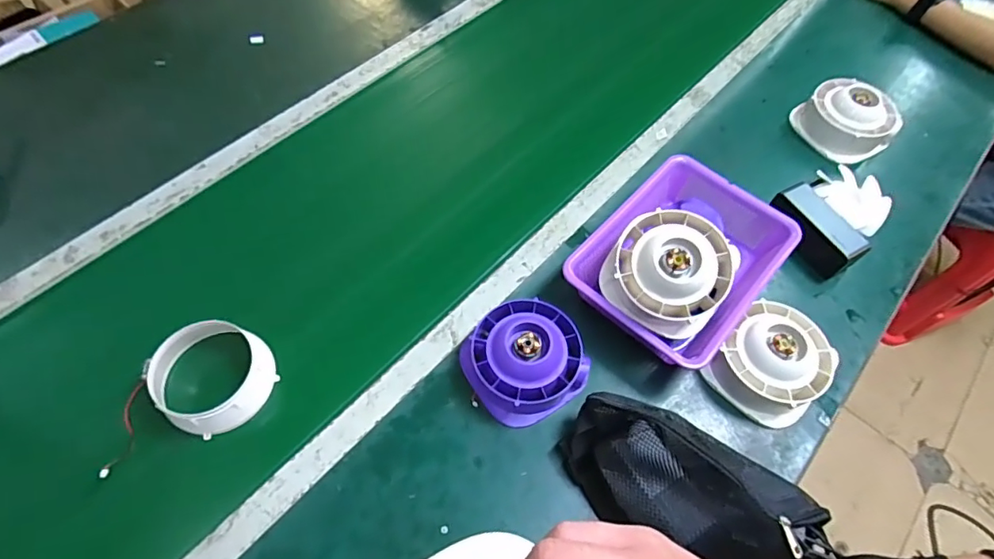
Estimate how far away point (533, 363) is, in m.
0.594
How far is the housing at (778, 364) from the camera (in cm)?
63.7
